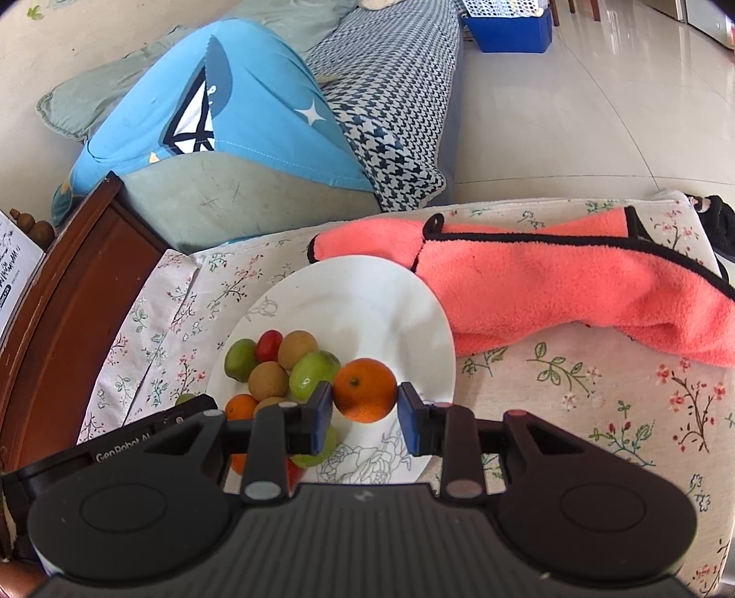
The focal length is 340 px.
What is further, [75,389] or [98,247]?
[98,247]

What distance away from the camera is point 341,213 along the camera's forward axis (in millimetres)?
344

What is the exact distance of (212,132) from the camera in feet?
0.881

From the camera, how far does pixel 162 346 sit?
36.9 centimetres

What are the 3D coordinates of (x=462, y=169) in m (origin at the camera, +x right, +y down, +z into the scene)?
(0.260, -0.362, 0.812)

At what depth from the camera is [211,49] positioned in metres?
0.200

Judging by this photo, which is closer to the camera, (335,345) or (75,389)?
(335,345)

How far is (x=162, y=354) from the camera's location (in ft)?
1.176

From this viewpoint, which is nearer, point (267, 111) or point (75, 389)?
point (267, 111)

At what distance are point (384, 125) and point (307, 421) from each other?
0.364 meters

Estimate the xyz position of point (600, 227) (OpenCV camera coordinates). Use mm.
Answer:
(144, -50, 166)

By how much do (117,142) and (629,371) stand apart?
1.702ft

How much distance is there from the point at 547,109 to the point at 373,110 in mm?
809

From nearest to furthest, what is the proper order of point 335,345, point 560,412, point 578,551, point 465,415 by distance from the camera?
1. point 578,551
2. point 465,415
3. point 560,412
4. point 335,345

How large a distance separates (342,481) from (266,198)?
0.930 ft

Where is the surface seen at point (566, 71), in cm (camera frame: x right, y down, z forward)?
(77.9, -90.9, 89.5)

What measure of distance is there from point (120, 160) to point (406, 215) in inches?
13.95

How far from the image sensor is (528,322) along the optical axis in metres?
0.167

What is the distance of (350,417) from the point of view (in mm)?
139

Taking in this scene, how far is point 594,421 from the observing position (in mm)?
147

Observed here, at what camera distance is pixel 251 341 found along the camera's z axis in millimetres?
260

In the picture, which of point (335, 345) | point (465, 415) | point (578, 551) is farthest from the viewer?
point (335, 345)

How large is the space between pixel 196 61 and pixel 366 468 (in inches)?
13.08
